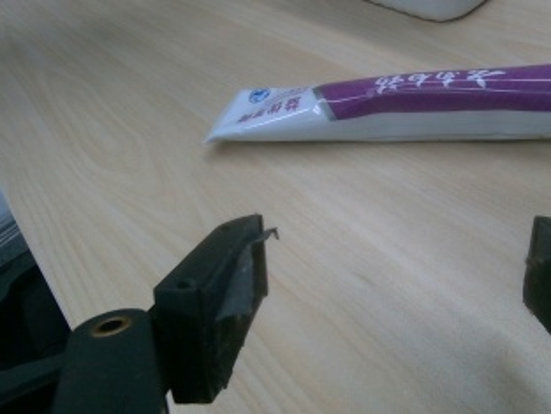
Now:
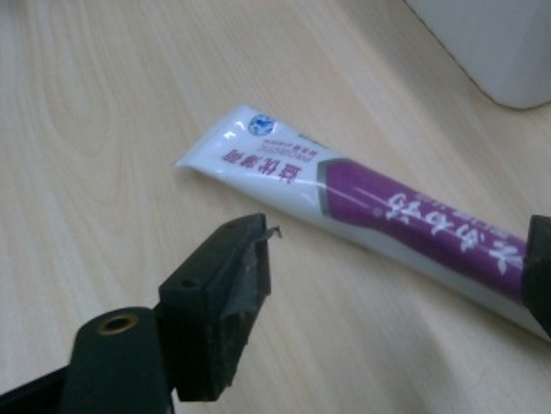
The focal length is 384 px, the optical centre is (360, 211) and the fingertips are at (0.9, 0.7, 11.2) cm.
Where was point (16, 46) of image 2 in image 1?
[51, 130]
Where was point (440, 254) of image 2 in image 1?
[432, 101]
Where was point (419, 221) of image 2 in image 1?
[404, 83]
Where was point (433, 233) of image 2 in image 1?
[419, 85]
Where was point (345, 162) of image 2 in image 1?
[333, 83]
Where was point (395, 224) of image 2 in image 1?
[388, 95]
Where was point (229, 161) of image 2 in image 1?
[243, 121]
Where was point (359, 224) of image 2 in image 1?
[362, 114]
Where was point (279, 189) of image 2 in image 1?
[289, 119]
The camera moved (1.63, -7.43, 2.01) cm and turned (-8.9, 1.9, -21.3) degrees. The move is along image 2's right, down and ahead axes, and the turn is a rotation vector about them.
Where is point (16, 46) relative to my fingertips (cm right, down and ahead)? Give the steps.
In image 1: (51, 130)
Lens distortion: small
Corrected for the turn = (51, 130) rotated by (8.9, -1.9, 21.3) degrees = (74, -60)
Disparity in y = -60 - 46 = -106 px
Pixels from centre = -60 - 211 = -271 px
Depth = (focal length * move down - pixels from centre * move ahead) / disparity = (384 * (-7.43) - (-271) * 2.01) / (-106) = (-2853.12 - (-544.71)) / (-106) = -2308.41 / (-106) = 21.8 cm
Right of the camera: about -19.7 cm
Down from the camera: about -9.4 cm
From the fingertips = (right, down, depth) - fingertips = (-19.7, -9.4, 21.8) - (0.9, 0.7, 11.2) = (-20.6, -10.1, 10.6) cm
Between the fingers? no
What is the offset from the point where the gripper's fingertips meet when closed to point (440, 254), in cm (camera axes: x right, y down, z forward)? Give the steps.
In image 1: (432, 101)
Lens distortion: small
Corrected for the turn = (432, 101) rotated by (8.9, -1.9, 21.3) degrees = (470, 69)
Disparity in y = 69 - 254 = -185 px
Pixels from centre = 69 - 211 = -142 px
Depth = (focal length * move down - pixels from centre * move ahead) / disparity = (384 * (-7.43) - (-142) * 2.01) / (-185) = (-2853.12 - (-285.42)) / (-185) = -2567.7 / (-185) = 13.9 cm
Right of the camera = (x - centre x) * depth / focal length = (440 - 360) * 13.9 / 384 = 2.9 cm
Down from the camera = (y - centre y) * depth / focal length = (254 - 211) * 13.9 / 384 = 1.6 cm
From the fingertips = (right, down, depth) - fingertips = (2.9, 1.6, 13.9) - (0.9, 0.7, 11.2) = (2.0, 0.9, 2.7) cm
Between the fingers? no
